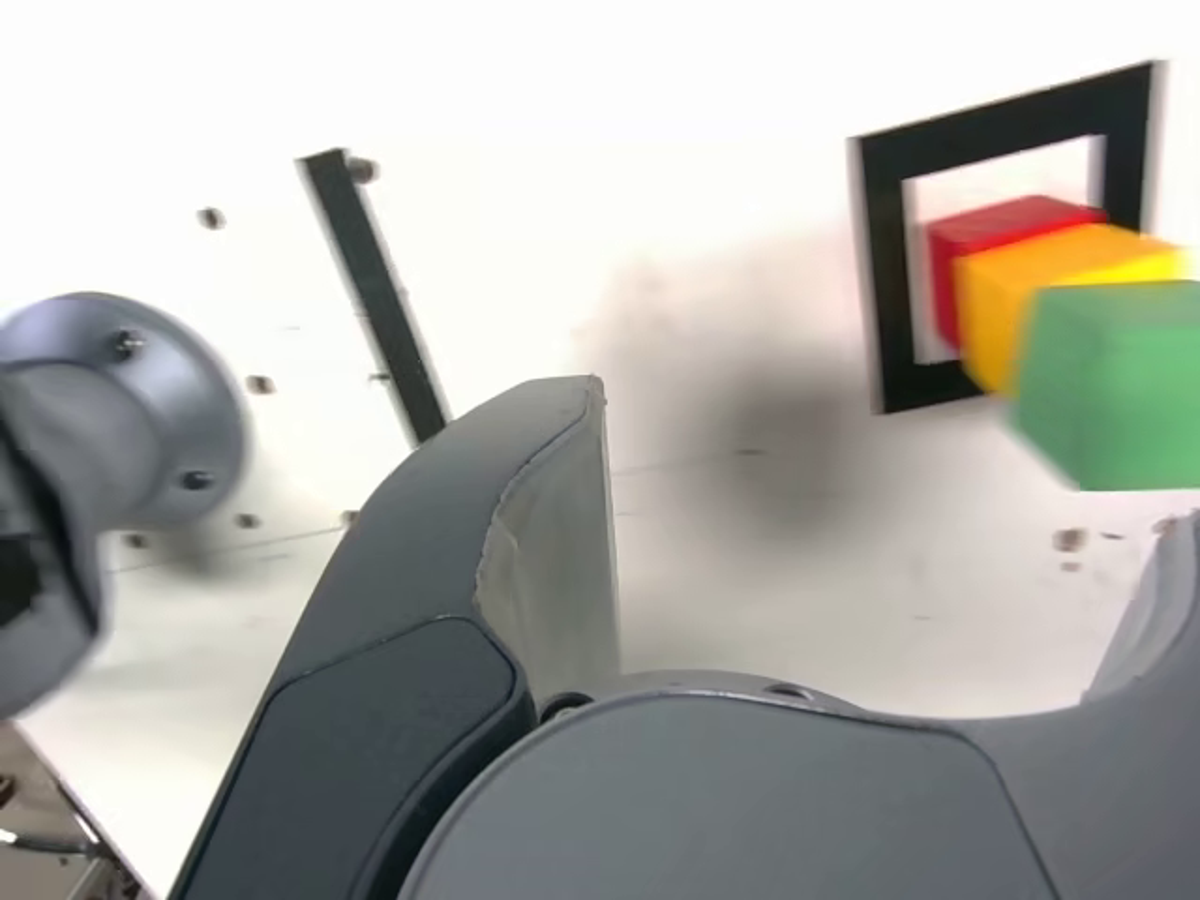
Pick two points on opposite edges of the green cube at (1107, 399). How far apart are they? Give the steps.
Physical span ≈ 4.9 cm
Opposite edges: (1107, 285), (1107, 490)
Apparent span = 490 - 285 = 205 px
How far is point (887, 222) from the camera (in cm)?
25.9
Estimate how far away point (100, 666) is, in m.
0.380
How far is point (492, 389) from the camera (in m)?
0.296
